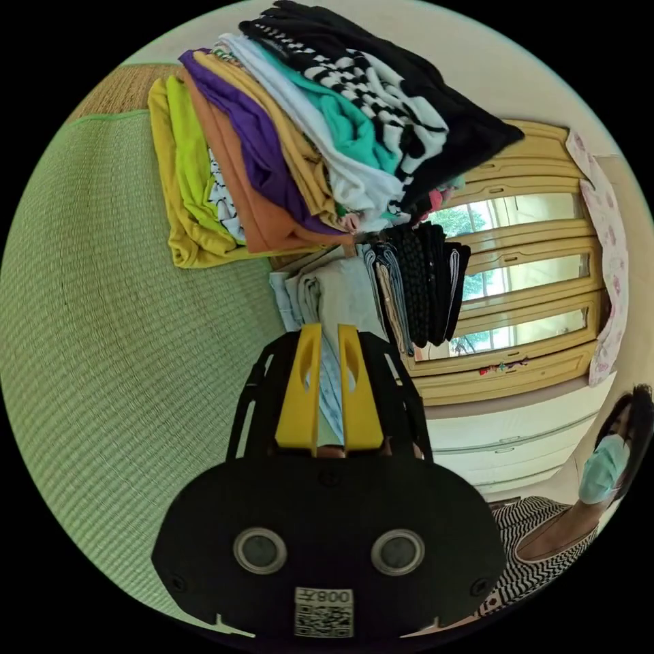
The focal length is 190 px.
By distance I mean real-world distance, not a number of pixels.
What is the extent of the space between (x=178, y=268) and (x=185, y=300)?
0.039 metres

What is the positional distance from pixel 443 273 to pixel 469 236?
0.584 meters

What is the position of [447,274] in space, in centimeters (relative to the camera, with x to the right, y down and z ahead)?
(43.4, -21.7, 60.8)

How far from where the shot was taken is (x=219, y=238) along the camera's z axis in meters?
0.176

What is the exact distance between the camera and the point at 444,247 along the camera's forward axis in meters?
0.580

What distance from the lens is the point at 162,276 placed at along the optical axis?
0.147 metres

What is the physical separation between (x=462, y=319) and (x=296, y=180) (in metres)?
1.360

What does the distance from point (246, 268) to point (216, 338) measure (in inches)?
4.43

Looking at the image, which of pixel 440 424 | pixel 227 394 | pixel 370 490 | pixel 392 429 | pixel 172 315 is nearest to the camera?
pixel 370 490

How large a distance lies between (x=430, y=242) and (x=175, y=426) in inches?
30.54

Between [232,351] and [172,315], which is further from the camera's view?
[232,351]

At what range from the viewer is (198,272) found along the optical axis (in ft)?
0.610

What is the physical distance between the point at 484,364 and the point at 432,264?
1098 mm

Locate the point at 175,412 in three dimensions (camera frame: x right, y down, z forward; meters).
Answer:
(-0.151, 0.077, 0.140)

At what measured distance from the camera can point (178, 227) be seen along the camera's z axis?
5.44 inches

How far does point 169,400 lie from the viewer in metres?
0.138

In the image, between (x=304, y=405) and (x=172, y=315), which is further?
(x=172, y=315)

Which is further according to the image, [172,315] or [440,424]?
[440,424]

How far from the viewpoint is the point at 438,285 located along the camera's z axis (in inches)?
24.04

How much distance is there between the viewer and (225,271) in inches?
8.61

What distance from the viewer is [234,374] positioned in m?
0.209

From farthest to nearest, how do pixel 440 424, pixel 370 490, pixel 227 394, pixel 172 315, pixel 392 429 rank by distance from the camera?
pixel 440 424 → pixel 227 394 → pixel 172 315 → pixel 392 429 → pixel 370 490

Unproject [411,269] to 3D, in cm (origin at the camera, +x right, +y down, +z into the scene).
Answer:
(28.8, -22.5, 61.9)
